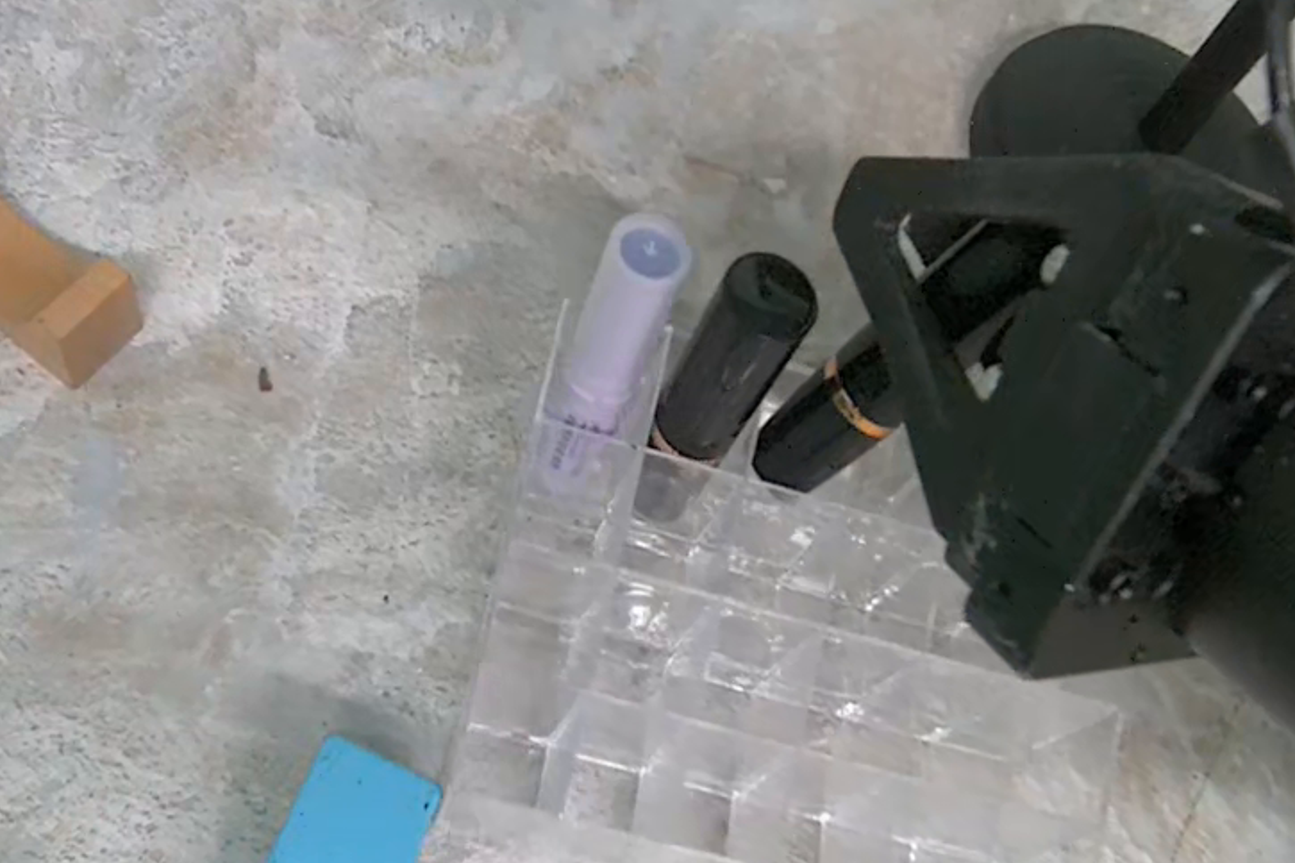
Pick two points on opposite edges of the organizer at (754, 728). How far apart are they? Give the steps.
Real size ≈ 17.6 cm
Edge pixels: (497, 566), (1116, 714)
Size in pixels = √((1116 - 497)² + (714 - 566)²) = 636 px
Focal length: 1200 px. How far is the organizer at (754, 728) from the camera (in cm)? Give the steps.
Distance = focal length · real size / size in pixels = 1200 · 17.6 / 636 = 33.2 cm
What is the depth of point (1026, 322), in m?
0.198
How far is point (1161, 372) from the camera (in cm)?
17.5
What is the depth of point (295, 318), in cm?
33.2
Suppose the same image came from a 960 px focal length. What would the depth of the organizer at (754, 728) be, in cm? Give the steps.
Distance = focal length · real size / size in pixels = 960 · 17.6 / 636 = 26.6 cm
